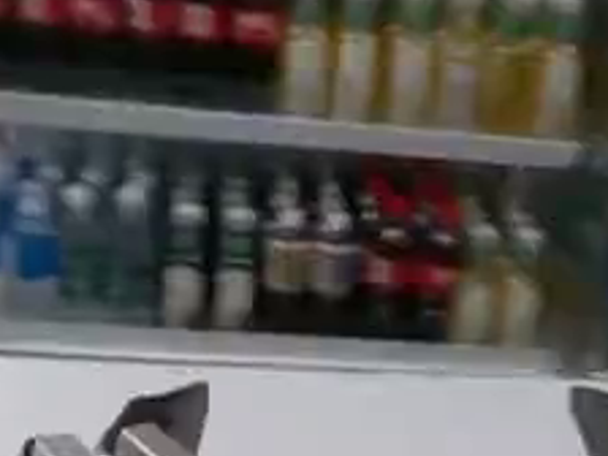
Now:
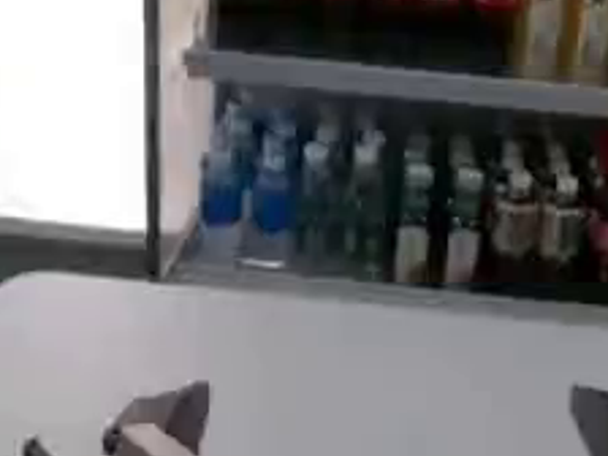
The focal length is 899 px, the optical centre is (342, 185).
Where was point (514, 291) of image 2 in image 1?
[289, 329]
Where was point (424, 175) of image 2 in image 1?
[194, 214]
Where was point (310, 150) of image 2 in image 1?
[75, 192]
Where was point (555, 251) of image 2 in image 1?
[328, 287]
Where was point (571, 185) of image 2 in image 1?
[343, 222]
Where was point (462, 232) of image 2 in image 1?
[234, 271]
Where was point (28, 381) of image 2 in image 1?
out of view
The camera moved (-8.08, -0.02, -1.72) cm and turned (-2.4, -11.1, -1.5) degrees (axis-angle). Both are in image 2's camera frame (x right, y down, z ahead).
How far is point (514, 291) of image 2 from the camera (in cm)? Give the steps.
Same point in image 1: (289, 329)
Lens distortion: small
Corrected for the turn = (289, 329) rotated by (2.4, 11.1, 1.5) degrees = (460, 292)
Shift in x = 460 - 514 = -54 px
Pixels from centre = 460 - 342 = 118 px
Depth = (focal length · move right - pixels from centre · move ahead) / shift = (899 · (-8.08) - 118 · (-1.72)) / (-54) = (-7263.92 - (-202.96)) / (-54) = -7060.96 / (-54) = 130.8 cm
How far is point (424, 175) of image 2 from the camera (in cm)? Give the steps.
Same point in image 1: (194, 214)
Lens distortion: small
Corrected for the turn = (194, 214) rotated by (2.4, 11.1, 1.5) degrees = (369, 175)
Shift in x = 369 - 424 = -55 px
Pixels from centre = 369 - 342 = 27 px
Depth = (focal length · move right - pixels from centre · move ahead) / shift = (899 · (-8.08) - 27 · (-1.72)) / (-55) = (-7263.92 - (-46.44)) / (-55) = -7217.48 / (-55) = 131.2 cm
